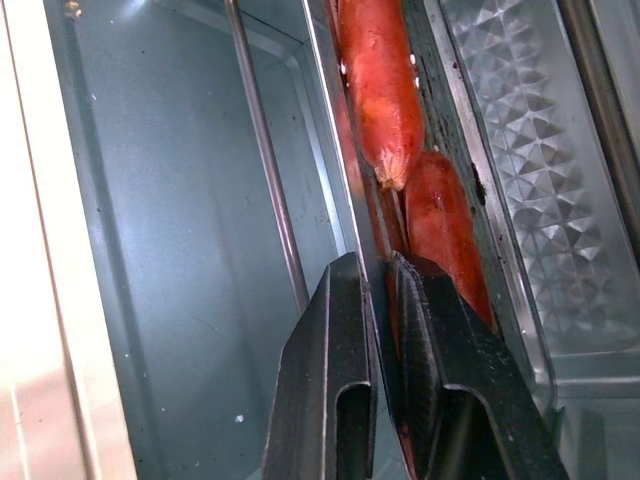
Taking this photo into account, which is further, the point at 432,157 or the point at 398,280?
the point at 432,157

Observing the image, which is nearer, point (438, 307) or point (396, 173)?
point (438, 307)

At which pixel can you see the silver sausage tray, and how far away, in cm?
[501, 150], 19.7 cm

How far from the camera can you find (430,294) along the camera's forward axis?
74mm

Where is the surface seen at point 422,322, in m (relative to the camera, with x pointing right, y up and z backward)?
(0.019, -0.015, -0.069)

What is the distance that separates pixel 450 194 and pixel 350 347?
0.071 m

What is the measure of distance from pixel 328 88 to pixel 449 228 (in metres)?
0.052

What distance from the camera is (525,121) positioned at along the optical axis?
0.621 feet

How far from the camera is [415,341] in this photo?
0.239ft

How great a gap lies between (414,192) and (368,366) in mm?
67

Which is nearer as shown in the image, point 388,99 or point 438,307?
point 438,307

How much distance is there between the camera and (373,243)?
0.098 meters

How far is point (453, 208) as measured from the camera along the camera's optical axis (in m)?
0.117

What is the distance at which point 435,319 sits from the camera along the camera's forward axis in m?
0.069

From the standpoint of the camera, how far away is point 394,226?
0.354 ft

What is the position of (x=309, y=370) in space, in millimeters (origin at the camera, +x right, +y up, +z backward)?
(-1, -21, -62)

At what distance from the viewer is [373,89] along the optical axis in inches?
4.20
